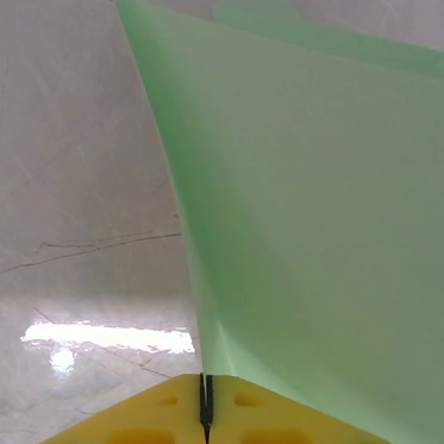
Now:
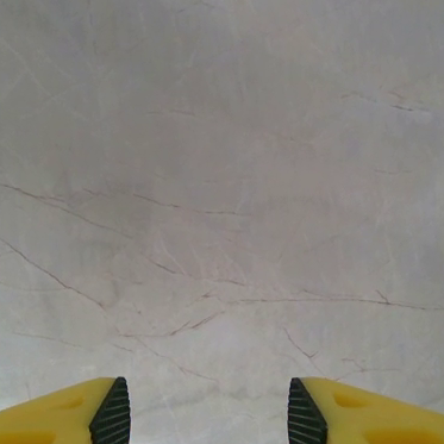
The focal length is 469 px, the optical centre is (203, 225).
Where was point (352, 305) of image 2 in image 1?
[139, 248]
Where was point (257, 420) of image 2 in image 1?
[43, 434]
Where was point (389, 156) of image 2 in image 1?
out of view
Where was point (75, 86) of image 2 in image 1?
out of view
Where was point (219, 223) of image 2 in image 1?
out of view
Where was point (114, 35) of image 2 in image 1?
out of view
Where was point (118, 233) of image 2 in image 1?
out of view
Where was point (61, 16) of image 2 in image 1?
out of view
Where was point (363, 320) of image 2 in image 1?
[166, 268]
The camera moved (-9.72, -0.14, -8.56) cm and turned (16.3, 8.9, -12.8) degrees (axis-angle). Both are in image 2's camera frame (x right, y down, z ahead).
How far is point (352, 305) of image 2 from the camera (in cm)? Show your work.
Same point in image 1: (139, 248)
Lens distortion: small
Without the rotation = (139, 248) rotated by (-16.3, -8.9, 12.8) degrees = (37, 365)
Disparity in x = 37 - 352 = -315 px
Pixels from centre = 37 - 203 = -166 px
Depth = (focal length * move right - pixels from centre * move ahead) / disparity = (469 * (-9.72) - (-166) * (-8.56)) / (-315) = (-4558.68 - 1420.96) / (-315) = -5979.64 / (-315) = 19.0 cm
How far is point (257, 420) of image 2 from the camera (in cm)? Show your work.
Same point in image 1: (43, 434)
Lens distortion: small
Without the rotation = (43, 434) rotated by (-16.3, -8.9, 12.8) degrees = (-159, 585)
Disparity in x = -159 - 257 = -416 px
Pixels from centre = -159 - 203 = -362 px
Depth = (focal length * move right - pixels from centre * move ahead) / disparity = (469 * (-9.72) - (-362) * (-8.56)) / (-416) = (-4558.68 - 3098.72) / (-416) = -7657.4 / (-416) = 18.4 cm
